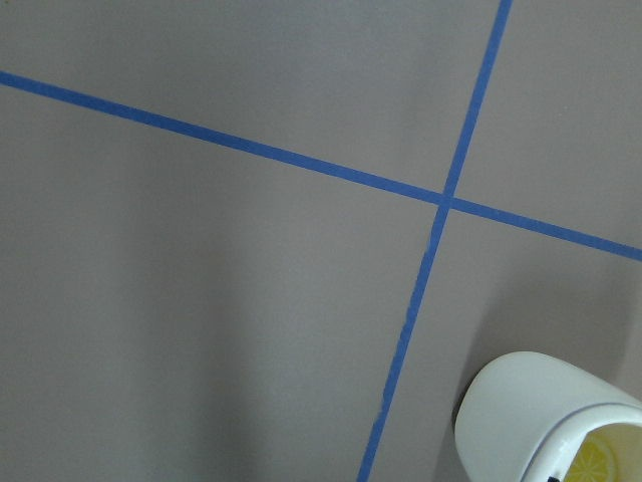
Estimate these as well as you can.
Camera distance of the surface at 493,108? (in cm) Roughly is fine.

Its depth is about 39cm.

Camera distance of the surface at 411,260? (in cm) Roughly is fine.

Its depth is about 40cm.

Camera distance of the surface at 602,267? (in cm) Roughly is fine.

Its depth is about 42cm.

